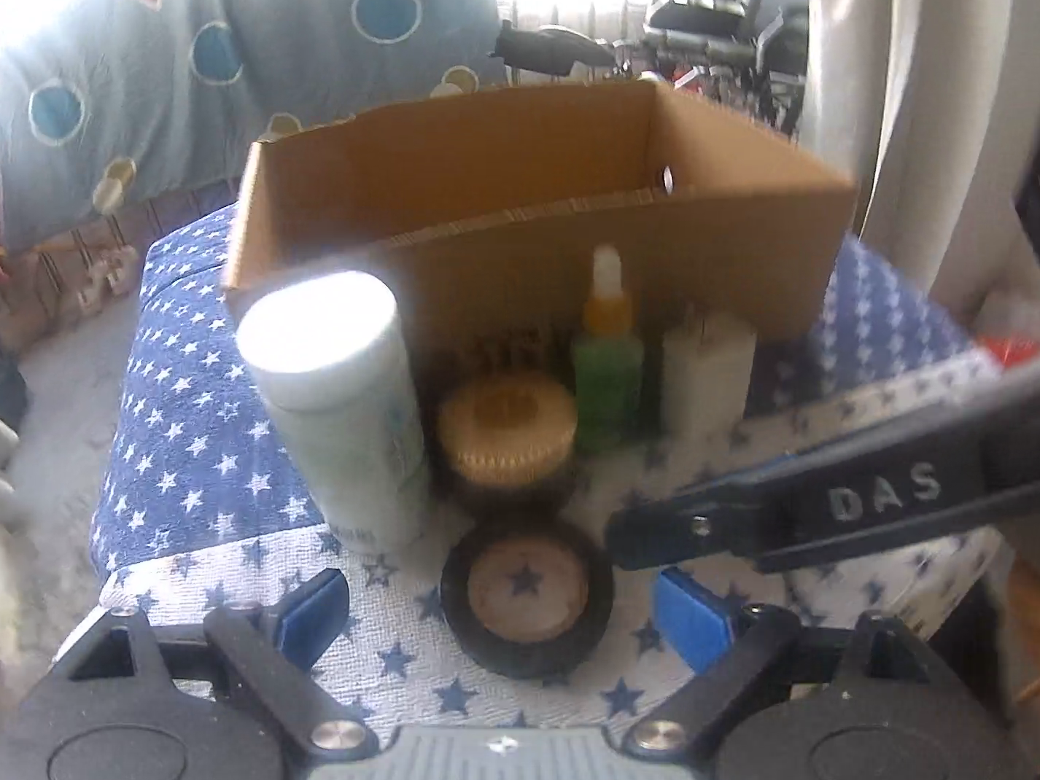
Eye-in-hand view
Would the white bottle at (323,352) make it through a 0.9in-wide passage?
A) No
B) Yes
A)
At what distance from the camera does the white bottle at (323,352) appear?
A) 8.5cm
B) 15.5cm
B)
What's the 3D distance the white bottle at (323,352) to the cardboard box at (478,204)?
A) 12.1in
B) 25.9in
A)
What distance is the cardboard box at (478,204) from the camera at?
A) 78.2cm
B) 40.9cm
B)
